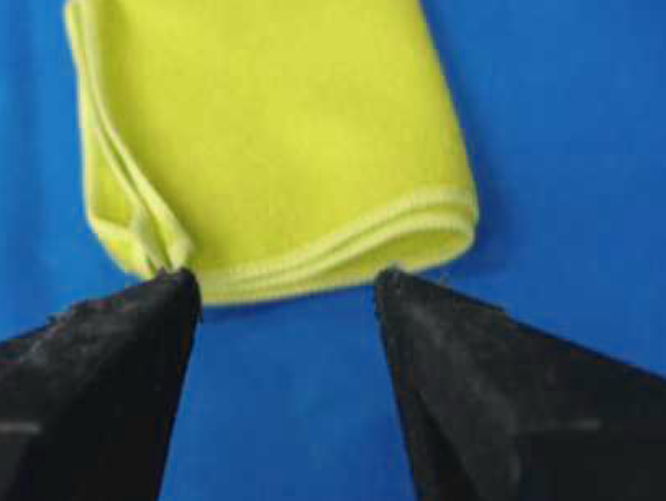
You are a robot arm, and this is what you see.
* **the spot at pixel [319, 0] distance from viewpoint:** 42.7cm
* **the towel at [268, 119] distance from lens:** 39.7cm
* **the towel at [268, 119] to the spot at pixel [319, 0] straight line:** 6.2cm
* **measured depth of the spot at pixel [220, 13]:** 42.6cm
* **viewer distance to the spot at pixel [122, 155]:** 38.0cm
* **the spot at pixel [491, 96] observed depth:** 40.6cm
